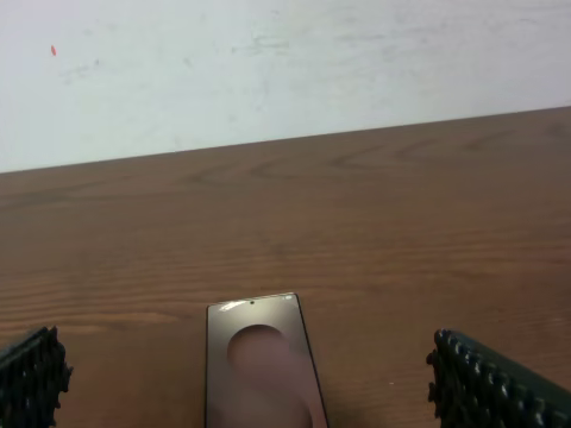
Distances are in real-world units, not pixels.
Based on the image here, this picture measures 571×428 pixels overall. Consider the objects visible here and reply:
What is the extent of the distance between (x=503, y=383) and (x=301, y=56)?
1.819 ft

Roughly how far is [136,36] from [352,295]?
0.441 m

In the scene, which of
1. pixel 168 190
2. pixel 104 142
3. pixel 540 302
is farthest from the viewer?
pixel 104 142

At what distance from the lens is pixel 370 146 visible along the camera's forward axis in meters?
0.580

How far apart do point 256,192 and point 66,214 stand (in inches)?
9.32

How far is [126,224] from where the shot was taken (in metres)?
0.435

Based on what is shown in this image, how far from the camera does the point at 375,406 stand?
0.830ft

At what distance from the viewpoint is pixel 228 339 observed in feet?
0.967

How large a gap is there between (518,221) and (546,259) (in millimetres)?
59

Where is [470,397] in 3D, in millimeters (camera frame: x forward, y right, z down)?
(85, 39, 39)

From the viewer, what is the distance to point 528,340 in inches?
11.53

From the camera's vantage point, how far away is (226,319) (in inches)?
12.15

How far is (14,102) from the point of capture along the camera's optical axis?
519mm

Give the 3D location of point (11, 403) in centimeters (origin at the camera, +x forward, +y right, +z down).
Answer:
(7.5, -5.7, 3.9)

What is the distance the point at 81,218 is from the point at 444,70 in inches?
22.23

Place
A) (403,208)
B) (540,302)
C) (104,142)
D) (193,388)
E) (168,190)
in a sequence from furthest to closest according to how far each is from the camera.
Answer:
(104,142) → (168,190) → (403,208) → (540,302) → (193,388)

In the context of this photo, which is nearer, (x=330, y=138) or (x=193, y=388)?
(x=193, y=388)

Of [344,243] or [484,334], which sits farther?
[344,243]

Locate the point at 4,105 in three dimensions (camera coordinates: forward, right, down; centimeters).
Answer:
(51.7, -40.2, -15.6)

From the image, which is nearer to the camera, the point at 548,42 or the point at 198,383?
the point at 198,383

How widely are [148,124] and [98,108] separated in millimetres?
73

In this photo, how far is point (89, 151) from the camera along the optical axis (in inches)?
22.53

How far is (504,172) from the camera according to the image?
49.9 cm
